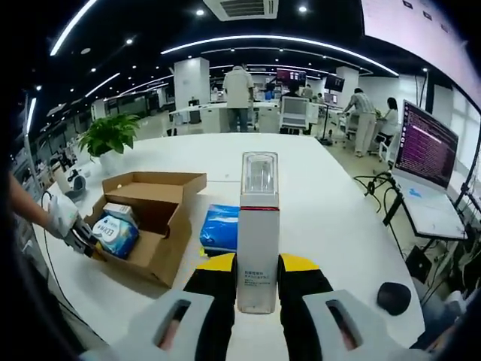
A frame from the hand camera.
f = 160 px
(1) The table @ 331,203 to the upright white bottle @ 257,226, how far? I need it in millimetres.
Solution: Approximately 402 mm.
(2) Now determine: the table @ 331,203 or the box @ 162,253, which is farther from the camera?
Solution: The table.
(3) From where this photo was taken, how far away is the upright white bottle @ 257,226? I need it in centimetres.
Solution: Approximately 10.2 cm.
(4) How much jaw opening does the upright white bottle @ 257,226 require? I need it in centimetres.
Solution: Approximately 2.7 cm.
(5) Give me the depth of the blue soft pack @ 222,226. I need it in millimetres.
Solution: Approximately 284 mm.
